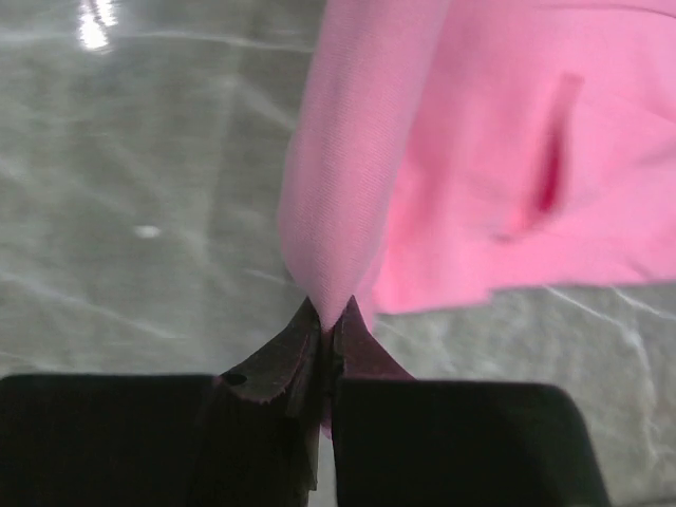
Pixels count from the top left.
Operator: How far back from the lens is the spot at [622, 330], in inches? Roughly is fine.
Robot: 13 inches
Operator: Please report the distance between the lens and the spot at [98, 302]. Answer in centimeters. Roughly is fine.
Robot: 20 centimeters
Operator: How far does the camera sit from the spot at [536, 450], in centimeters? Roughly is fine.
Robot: 3 centimeters
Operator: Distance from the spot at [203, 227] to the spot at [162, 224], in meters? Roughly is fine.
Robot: 0.02 meters
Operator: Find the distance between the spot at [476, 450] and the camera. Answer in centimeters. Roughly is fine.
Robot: 3 centimeters
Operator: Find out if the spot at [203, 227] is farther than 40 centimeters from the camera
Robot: no
